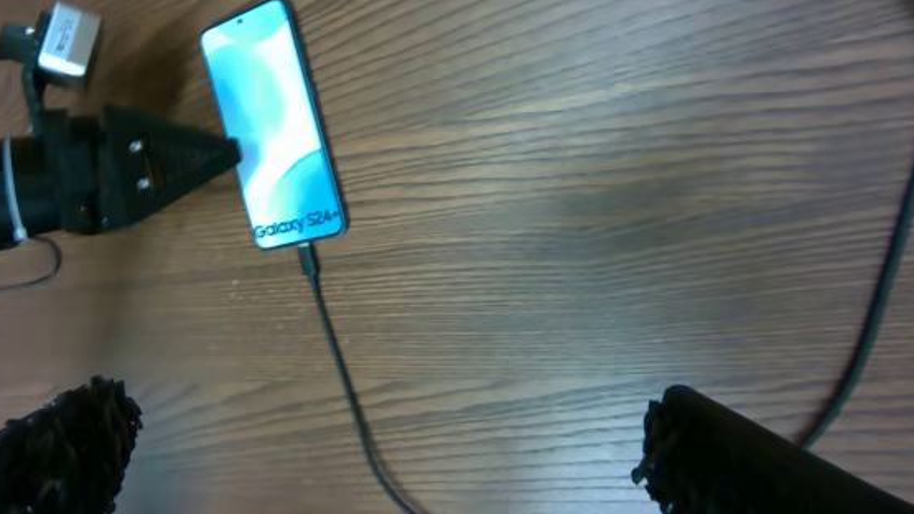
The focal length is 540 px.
Input: How close are the fingertips to the phone at (251,45), distance-wise? Tell me briefly.
Output: Distance from the claw tips to the phone at (251,45) is estimated at 31.0 cm.
